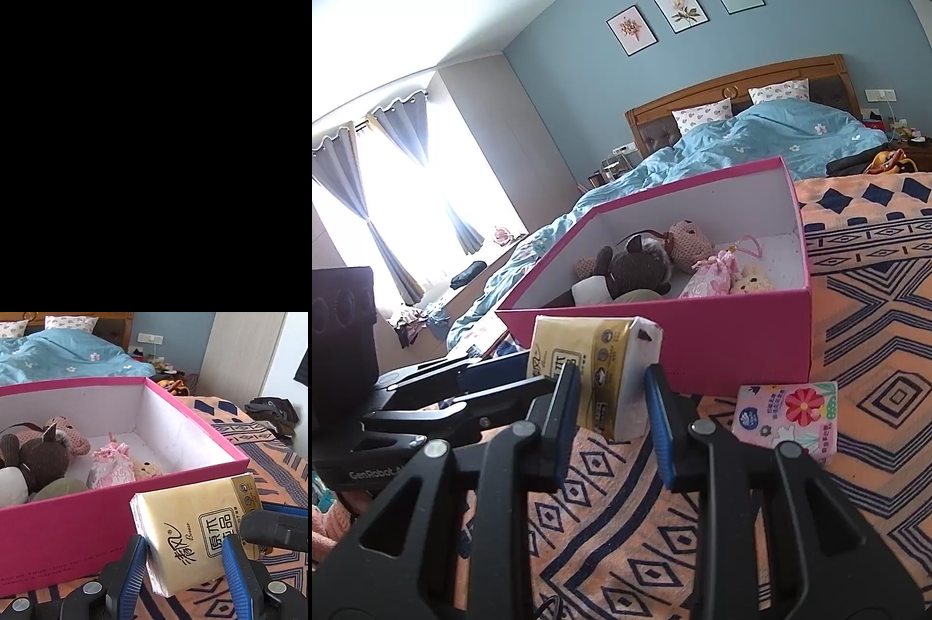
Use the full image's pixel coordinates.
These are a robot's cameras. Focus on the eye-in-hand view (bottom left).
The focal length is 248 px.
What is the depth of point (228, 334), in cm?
202.5
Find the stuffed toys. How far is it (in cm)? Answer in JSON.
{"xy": [32, 460], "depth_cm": 20.5}
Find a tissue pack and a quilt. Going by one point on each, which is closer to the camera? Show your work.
Tissue pack: pixel (196, 529), depth ≈ 12.3 cm
Quilt: pixel (24, 359), depth ≈ 98.0 cm
Comparison: 12.3 < 98.0
Answer: tissue pack
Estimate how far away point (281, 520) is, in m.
0.116
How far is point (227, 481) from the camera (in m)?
0.144
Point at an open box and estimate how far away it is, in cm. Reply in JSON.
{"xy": [32, 549], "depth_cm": 14.8}
